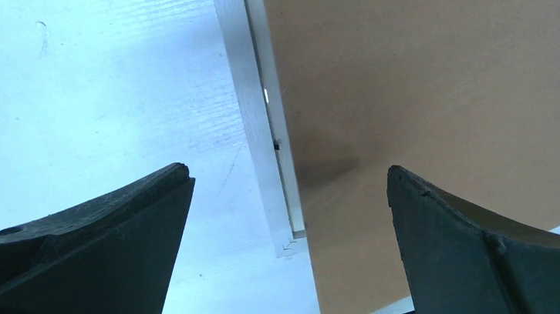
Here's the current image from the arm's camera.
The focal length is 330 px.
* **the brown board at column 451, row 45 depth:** 240 millimeters
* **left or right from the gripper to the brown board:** Right
